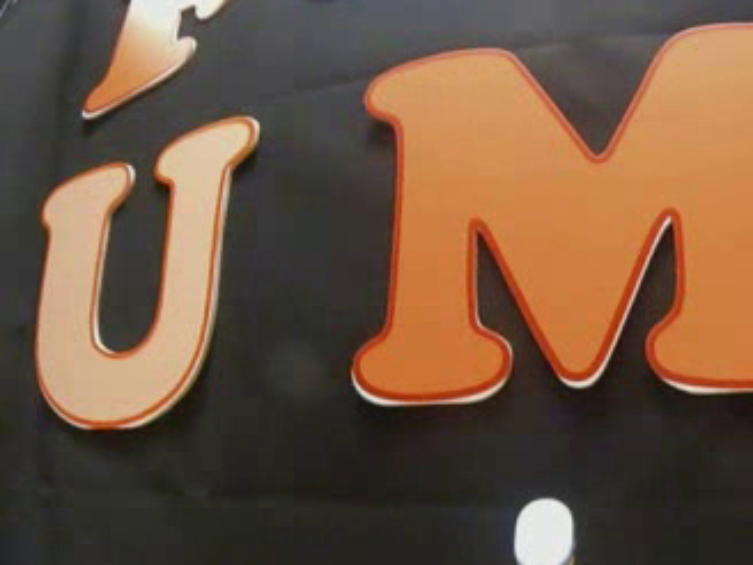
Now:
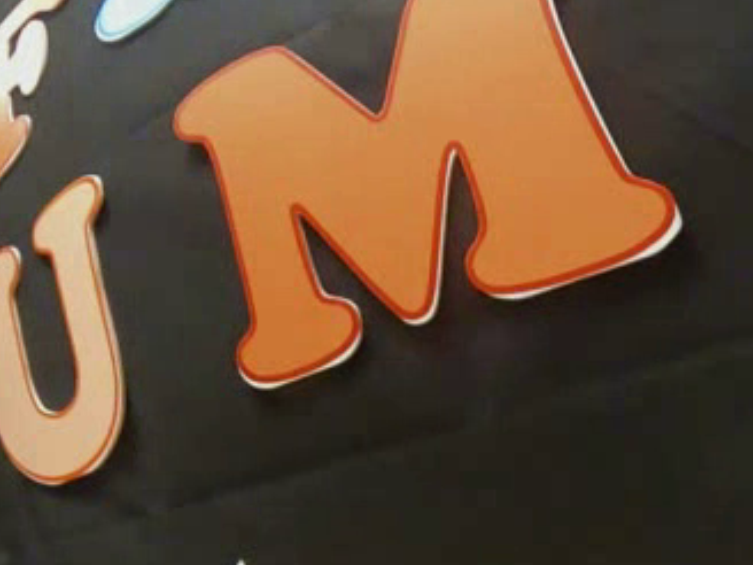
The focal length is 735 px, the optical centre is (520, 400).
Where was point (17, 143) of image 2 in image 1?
[172, 63]
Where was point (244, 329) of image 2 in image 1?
[373, 332]
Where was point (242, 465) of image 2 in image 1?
[312, 474]
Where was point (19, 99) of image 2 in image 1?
[190, 21]
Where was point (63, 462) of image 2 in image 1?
[101, 407]
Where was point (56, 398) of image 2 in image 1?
[120, 337]
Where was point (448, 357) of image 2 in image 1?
[590, 429]
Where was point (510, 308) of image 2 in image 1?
[677, 399]
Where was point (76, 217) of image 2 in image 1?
[217, 156]
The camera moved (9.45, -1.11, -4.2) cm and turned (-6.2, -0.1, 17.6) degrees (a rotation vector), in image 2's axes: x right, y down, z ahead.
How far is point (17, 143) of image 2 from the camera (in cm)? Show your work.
In image 1: (172, 63)
Lens distortion: too large to triangulate
Depth ≈ 68.5 cm
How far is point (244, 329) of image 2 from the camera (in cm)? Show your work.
In image 1: (373, 332)
Lens distortion: too large to triangulate
Depth ≈ 58.0 cm
